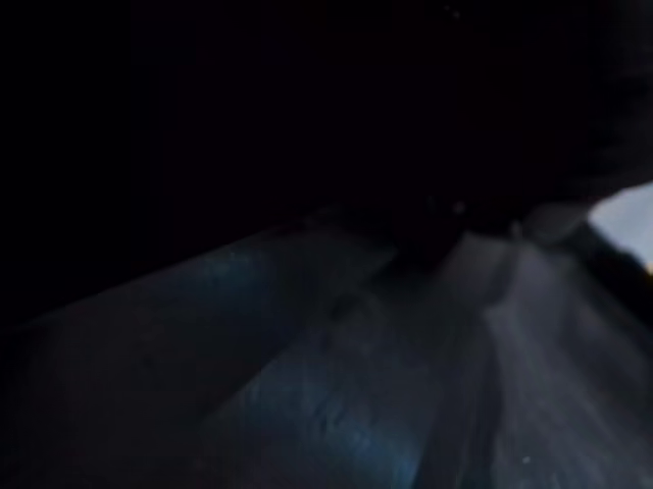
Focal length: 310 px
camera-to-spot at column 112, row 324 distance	51 mm
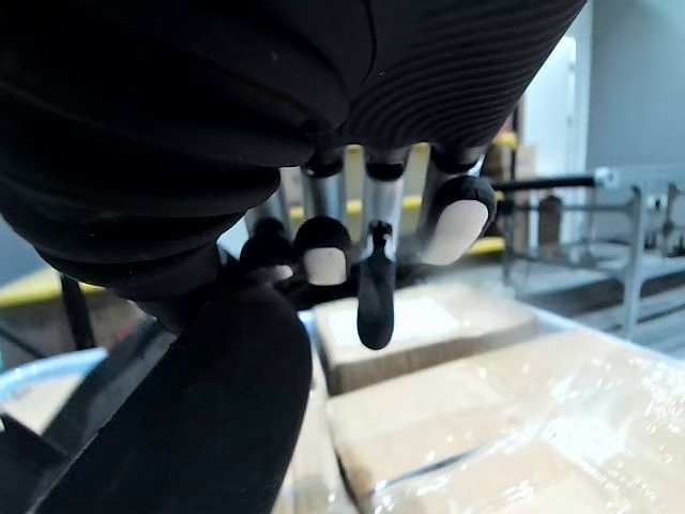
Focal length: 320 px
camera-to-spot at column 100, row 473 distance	72 mm
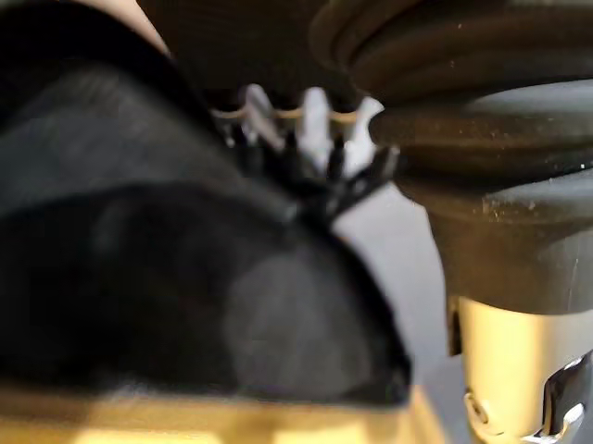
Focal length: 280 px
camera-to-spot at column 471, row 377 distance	75 mm
